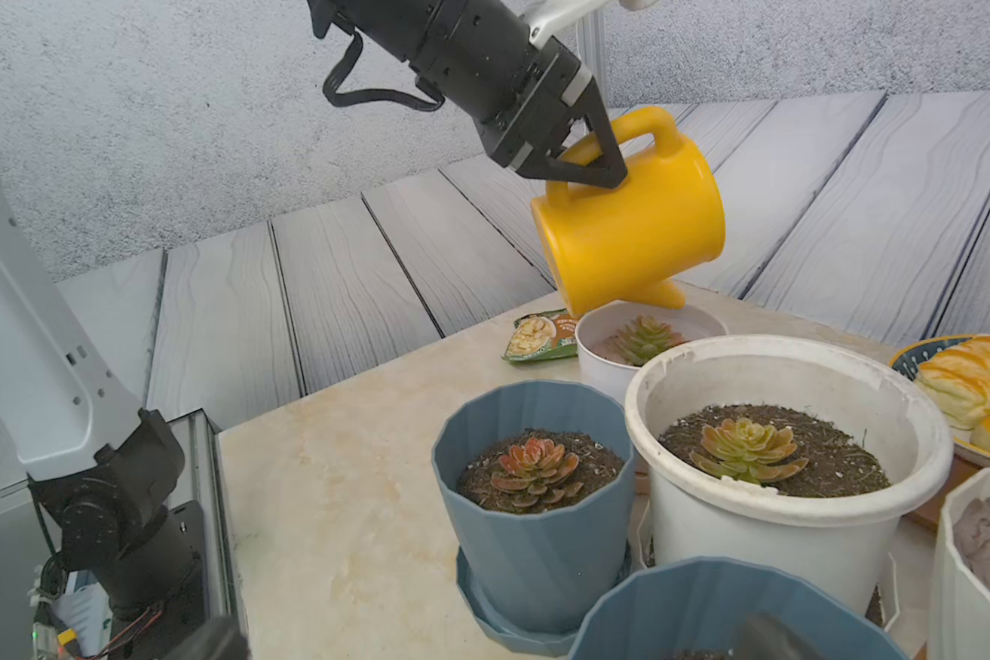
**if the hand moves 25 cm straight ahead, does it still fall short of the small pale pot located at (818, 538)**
no

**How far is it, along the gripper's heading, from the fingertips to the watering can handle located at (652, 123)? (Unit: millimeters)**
298 mm

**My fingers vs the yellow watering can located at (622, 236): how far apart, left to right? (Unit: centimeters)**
right by 8.6 cm

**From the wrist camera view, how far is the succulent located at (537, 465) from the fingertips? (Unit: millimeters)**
246 mm

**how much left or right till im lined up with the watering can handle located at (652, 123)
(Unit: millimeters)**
right by 102 mm

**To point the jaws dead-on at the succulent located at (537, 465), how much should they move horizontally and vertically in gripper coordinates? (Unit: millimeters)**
right by 26 mm / down by 136 mm

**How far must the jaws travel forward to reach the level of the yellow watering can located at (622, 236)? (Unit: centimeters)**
27.9 cm

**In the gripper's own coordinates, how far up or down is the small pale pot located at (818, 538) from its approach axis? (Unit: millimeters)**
down by 97 mm

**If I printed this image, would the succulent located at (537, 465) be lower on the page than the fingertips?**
no

